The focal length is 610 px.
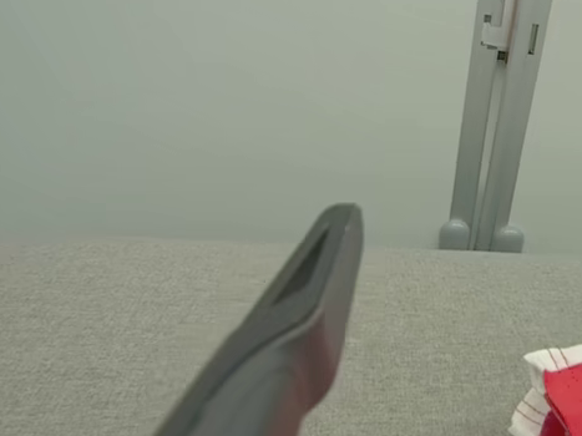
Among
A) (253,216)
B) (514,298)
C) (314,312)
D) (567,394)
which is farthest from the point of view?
(253,216)

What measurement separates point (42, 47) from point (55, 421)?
520 millimetres

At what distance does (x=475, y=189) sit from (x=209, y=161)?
323 millimetres

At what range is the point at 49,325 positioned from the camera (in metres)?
0.37

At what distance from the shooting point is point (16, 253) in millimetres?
458

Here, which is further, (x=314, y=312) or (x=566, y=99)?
(x=566, y=99)

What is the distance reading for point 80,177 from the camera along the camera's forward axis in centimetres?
78.9

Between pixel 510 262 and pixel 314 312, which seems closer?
pixel 314 312

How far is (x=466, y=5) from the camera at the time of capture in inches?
25.57

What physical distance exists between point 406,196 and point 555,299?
39.0 centimetres

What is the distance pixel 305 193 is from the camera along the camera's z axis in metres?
0.77

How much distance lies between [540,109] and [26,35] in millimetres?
566

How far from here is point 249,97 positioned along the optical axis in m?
0.72

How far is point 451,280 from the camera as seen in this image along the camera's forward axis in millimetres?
409

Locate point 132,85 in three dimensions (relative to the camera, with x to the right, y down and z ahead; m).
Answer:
(-0.167, -0.147, 0.732)

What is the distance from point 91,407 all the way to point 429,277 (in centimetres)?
21.5

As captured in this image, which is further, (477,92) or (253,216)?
(253,216)

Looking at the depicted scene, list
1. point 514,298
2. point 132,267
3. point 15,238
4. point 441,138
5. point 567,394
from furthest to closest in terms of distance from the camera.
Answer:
point 441,138, point 15,238, point 132,267, point 514,298, point 567,394

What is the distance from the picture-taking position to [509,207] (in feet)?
2.44

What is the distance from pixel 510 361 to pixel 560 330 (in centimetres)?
5.0

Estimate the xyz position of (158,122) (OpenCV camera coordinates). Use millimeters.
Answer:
(-143, -109, 748)

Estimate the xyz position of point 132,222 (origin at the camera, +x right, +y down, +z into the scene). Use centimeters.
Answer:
(-18.2, 0.4, 80.9)

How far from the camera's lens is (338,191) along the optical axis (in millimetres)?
761
